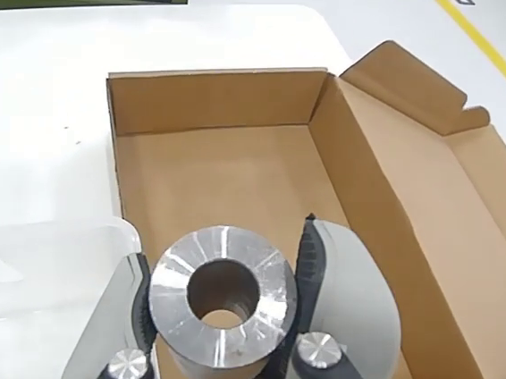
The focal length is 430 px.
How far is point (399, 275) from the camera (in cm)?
33.8
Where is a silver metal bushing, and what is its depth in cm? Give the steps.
Location: (223, 265)
Endpoints: (168, 248), (271, 351)
Span in the image = sqrt((271 - 168)^2 + (351 - 248)^2) = 146 px
Actual span ≈ 3.9 cm
Depth = focal length * actual span / span in the image = 430 * 3.9 / 146 = 11.5 cm
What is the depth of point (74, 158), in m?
0.396
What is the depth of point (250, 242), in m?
0.120
